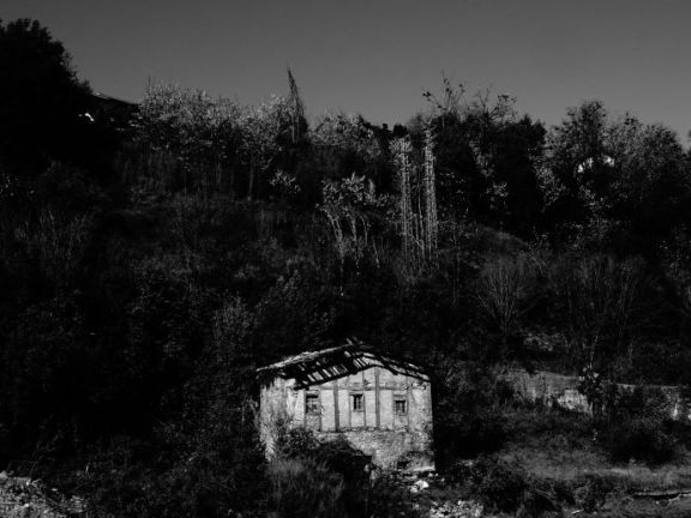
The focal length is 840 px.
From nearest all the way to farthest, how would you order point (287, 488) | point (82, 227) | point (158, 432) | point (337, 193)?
point (287, 488), point (158, 432), point (82, 227), point (337, 193)

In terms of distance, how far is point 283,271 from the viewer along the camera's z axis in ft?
129

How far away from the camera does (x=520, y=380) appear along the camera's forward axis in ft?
117

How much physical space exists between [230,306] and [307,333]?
3.32 m

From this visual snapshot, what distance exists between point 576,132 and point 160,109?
28.6 metres

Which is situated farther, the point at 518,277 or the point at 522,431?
the point at 518,277

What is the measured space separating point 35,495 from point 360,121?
45859 mm

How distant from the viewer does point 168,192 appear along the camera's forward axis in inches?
2003

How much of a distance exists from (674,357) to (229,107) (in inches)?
1344

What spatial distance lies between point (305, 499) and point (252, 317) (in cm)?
1098

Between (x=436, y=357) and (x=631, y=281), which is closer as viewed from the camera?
(x=436, y=357)

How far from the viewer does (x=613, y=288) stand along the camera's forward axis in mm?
39247

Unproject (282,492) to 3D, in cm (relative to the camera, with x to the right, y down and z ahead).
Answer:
(-177, 654, 2353)

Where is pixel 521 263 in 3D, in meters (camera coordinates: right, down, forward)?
(8.72, 0.21, 41.91)

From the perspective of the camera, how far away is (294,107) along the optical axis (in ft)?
207

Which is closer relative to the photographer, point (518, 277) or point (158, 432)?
point (158, 432)

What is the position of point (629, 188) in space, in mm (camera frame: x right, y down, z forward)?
(18336, -4535, 54675)

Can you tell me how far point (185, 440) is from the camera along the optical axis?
28404 millimetres

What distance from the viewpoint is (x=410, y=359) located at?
95.2 feet

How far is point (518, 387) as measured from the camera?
116ft

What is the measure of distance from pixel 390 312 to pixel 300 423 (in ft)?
37.5

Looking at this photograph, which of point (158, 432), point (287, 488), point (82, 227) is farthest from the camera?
point (82, 227)

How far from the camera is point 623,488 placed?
88.9ft
